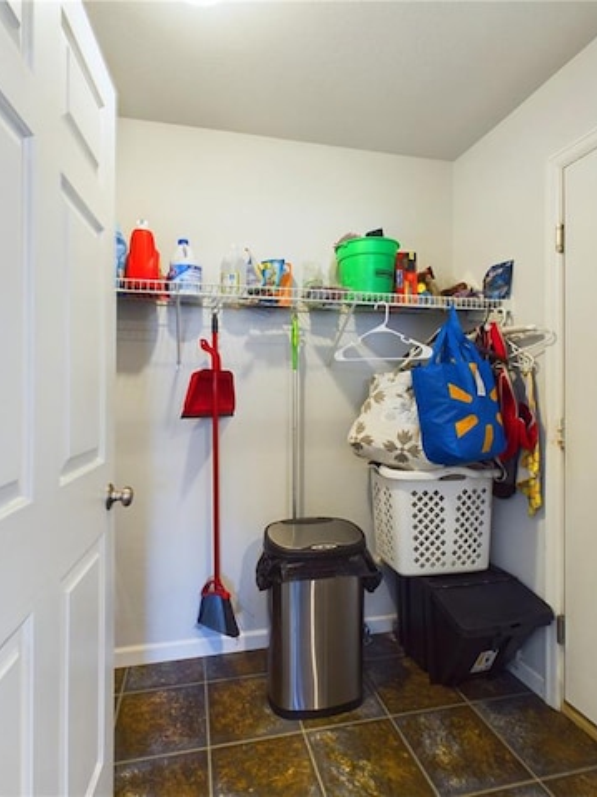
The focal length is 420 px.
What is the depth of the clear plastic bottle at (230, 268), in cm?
178.6
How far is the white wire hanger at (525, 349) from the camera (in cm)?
167.4
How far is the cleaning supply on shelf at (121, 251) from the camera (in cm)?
157.7
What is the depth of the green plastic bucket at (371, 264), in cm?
177.4
